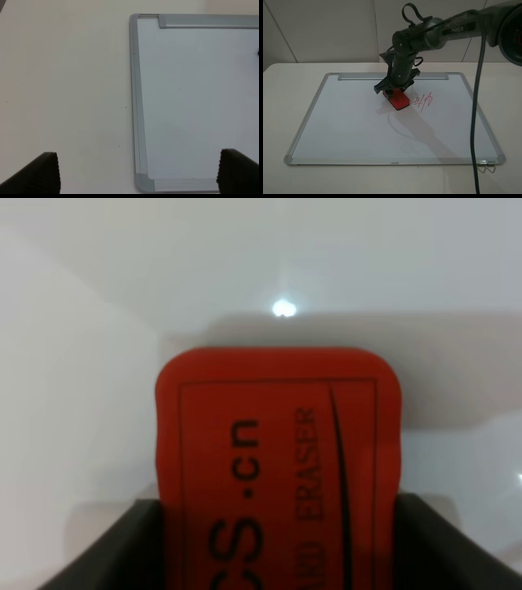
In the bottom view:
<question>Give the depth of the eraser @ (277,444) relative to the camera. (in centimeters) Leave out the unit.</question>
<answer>11.0</answer>
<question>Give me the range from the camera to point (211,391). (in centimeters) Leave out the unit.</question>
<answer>10.9</answer>
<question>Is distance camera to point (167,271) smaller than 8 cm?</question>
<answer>No</answer>
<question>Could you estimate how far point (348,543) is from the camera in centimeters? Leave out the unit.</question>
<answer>11.2</answer>
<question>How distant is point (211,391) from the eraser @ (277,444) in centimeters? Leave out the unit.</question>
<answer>1.9</answer>
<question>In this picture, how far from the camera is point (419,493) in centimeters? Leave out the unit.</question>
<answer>14.1</answer>
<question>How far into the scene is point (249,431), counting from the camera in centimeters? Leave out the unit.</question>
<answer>11.0</answer>
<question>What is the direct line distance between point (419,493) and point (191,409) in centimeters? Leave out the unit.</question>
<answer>7.2</answer>
